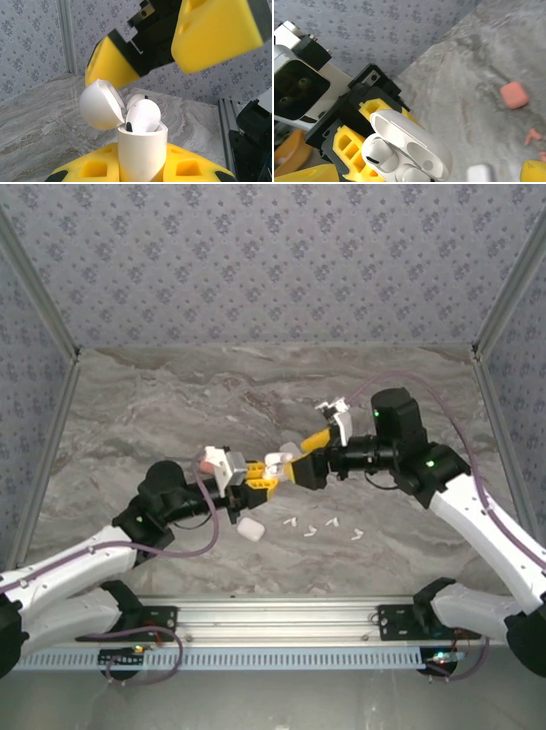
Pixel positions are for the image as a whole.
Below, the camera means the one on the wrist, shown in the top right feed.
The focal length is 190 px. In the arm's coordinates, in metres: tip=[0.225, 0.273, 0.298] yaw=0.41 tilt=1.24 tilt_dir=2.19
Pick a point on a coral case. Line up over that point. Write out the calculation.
Coral case: at (513, 94)
Spot straight below the gripper: (437, 175)
Error right in the image ~ 0.059 m
Error up in the image ~ 0.227 m
Image right, in the arm's axes = (cos(yaw), sin(yaw)) = (cos(0.41), sin(0.41)) = (0.917, 0.399)
Image up, in the arm's axes = (-sin(yaw), cos(yaw)) = (-0.399, 0.917)
Move = error right * image right + error up * image up = 0.059 * (0.917, 0.399) + 0.227 * (-0.399, 0.917) = (-0.036, 0.232) m
Target = tip + move = (0.225, 0.273) + (-0.036, 0.232) = (0.189, 0.505) m
Length of the move = sqrt((-0.036)**2 + 0.232**2) = 0.235 m
Lined up to begin with (within 0.02 m)? 0.235 >= 0.02, so no
